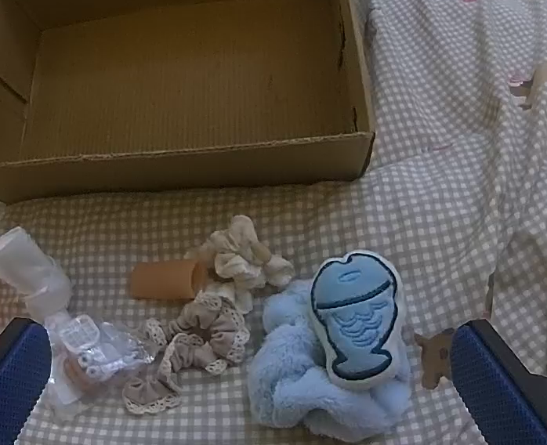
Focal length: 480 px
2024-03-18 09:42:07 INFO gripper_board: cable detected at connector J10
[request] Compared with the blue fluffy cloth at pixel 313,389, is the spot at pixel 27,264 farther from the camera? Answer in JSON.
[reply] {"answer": true}
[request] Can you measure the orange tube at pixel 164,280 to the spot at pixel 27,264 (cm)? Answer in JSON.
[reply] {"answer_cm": 8.4}
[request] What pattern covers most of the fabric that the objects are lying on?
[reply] The fabric has a small checked gingham pattern.
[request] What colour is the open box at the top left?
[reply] The open box is brown.
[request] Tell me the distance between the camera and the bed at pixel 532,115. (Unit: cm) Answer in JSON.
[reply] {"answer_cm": 30.6}
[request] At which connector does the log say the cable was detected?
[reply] Connector J10
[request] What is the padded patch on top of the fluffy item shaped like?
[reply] The padded patch is shaped like a fish.
